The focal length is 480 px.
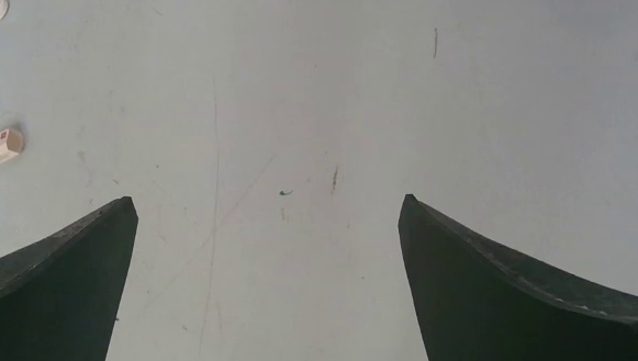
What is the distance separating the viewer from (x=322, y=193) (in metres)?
0.414

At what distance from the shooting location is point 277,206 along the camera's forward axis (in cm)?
42.5

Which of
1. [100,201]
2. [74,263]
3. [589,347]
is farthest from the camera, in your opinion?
[100,201]

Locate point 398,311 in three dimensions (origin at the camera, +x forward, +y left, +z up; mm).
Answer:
(391, -62, -104)

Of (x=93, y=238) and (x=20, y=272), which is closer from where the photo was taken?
(x=20, y=272)

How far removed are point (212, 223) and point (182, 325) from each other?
101mm

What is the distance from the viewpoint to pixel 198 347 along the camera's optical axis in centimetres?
43.8

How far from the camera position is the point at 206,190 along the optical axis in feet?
1.461

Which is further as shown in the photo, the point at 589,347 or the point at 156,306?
the point at 156,306

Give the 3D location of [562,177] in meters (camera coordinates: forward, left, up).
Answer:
(0.366, -0.178, 0.003)

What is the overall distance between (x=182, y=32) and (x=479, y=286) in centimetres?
43.9

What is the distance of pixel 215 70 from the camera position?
0.451 m

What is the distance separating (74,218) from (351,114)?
1.036 feet

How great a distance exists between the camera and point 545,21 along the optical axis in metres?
0.375

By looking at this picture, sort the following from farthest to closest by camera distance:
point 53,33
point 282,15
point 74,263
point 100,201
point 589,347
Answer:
point 53,33
point 100,201
point 282,15
point 74,263
point 589,347

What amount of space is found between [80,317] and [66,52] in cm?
50.0

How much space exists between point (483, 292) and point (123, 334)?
44.8cm

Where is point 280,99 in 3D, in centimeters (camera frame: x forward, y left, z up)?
(43.1, 3.6, 7.5)

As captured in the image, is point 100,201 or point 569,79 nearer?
point 569,79

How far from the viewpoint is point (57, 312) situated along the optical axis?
3.58 inches

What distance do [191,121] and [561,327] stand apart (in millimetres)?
422

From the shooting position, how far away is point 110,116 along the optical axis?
1.581 ft

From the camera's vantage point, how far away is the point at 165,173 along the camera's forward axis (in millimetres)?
459
